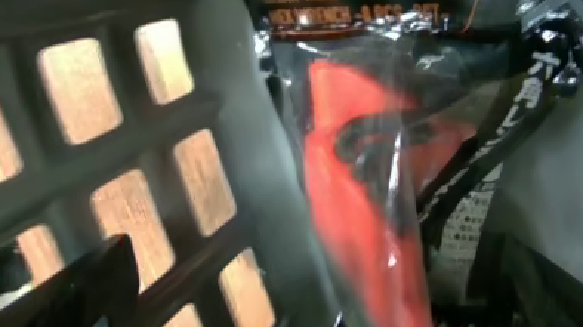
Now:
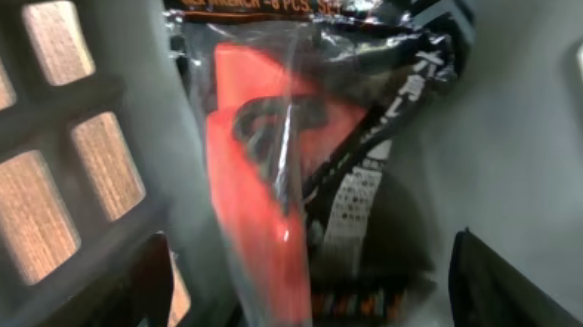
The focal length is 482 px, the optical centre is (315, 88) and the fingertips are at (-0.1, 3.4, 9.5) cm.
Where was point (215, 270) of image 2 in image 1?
[308, 288]
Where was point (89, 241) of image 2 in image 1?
[182, 258]
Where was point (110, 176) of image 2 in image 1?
[204, 194]
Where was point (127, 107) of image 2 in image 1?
[222, 125]
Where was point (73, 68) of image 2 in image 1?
[174, 87]
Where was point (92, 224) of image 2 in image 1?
[186, 240]
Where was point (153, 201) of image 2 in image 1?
[242, 219]
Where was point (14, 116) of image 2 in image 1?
[121, 135]
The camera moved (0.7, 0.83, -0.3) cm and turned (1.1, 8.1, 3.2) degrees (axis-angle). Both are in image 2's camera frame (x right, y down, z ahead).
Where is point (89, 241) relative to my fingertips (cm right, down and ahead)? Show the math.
Match in image 1: (182, 258)
Lens distortion: small
Without the rotation = (182, 258) rotated by (-1.1, -8.1, -3.2) degrees = (115, 287)
Disparity in y = 287 - 241 = 46 px
Pixels from centre = 287 - 88 = 199 px
Depth = (focal length * move down - pixels from centre * move ahead) / disparity = (482 * 0.83 - 199 * (-0.3)) / 46 = (400.06 - (-59.7)) / 46 = 459.76 / 46 = 10.0 cm
Right of the camera = (x - centre x) * depth / focal length = (89 - 315) * 10.0 / 482 = -4.7 cm
Down from the camera = (y - centre y) * depth / focal length = (241 - 88) * 10.0 / 482 = 3.2 cm
Offset = (right, down, depth) - fingertips = (-4.7, 3.2, 10.0) - (-0.1, 3.4, 9.5) = (-4.6, -0.2, 0.5) cm
Between the fingers? maybe
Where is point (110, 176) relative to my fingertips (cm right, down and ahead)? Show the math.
Match in image 1: (204, 194)
Lens distortion: small
Without the rotation = (204, 194) rotated by (-1.1, -8.1, -3.2) degrees = (135, 217)
Disparity in y = 217 - 176 = 41 px
Pixels from centre = 217 - 88 = 129 px
Depth = (focal length * move down - pixels from centre * move ahead) / disparity = (482 * 0.83 - 129 * (-0.3)) / 41 = (400.06 - (-38.7)) / 41 = 438.76 / 41 = 10.7 cm
Right of the camera = (x - centre x) * depth / focal length = (110 - 315) * 10.7 / 482 = -4.6 cm
Down from the camera = (y - centre y) * depth / focal length = (176 - 88) * 10.7 / 482 = 2.0 cm
Offset = (right, down, depth) - fingertips = (-4.6, 2.0, 10.7) - (-0.1, 3.4, 9.5) = (-4.5, -1.4, 1.2) cm
Between the fingers? no
